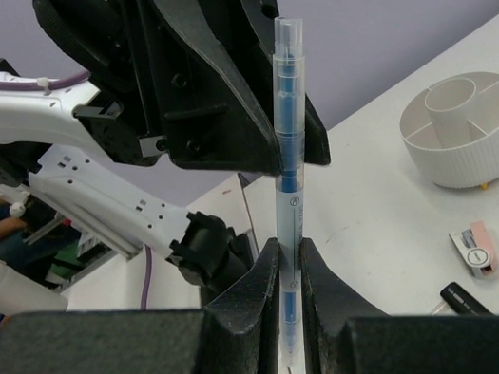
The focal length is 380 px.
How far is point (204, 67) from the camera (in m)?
0.144
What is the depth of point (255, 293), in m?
0.091
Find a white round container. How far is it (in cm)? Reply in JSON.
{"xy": [9, 293], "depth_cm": 76.0}
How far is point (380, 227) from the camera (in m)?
0.541
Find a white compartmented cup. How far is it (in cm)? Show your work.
Location: (462, 127)
Opposite edges: (448, 78), (483, 183)
Apparent size = sqrt((483 - 448)^2 + (183 - 78)^2) = 111 px
True size ≈ 14.2 cm
Distance = focal length * true size / apparent size = 380 * 14.2 / 111 = 48.6 cm
